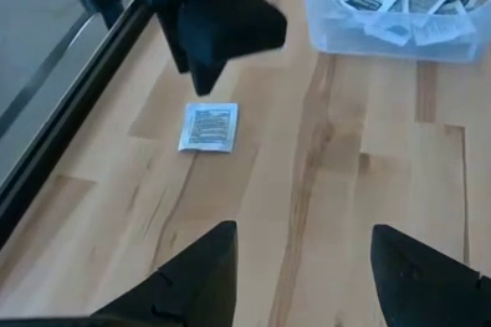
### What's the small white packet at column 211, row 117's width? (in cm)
5.0 centimeters

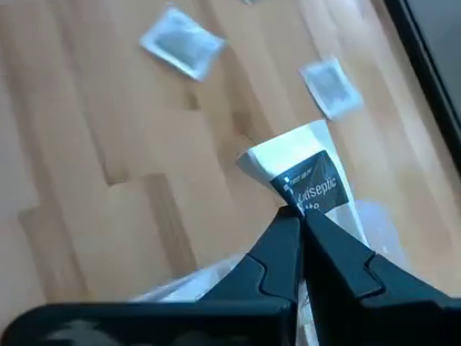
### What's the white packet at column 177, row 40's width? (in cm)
5.7 centimeters

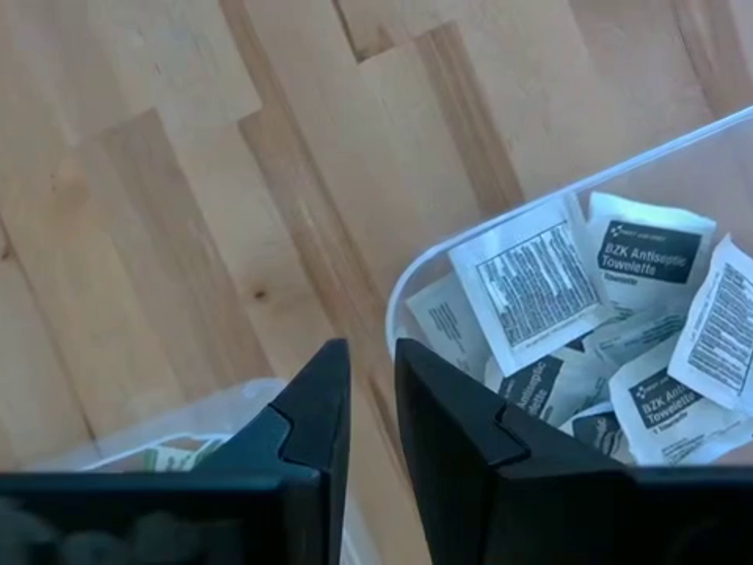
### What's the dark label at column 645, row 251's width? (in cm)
1.9 centimeters

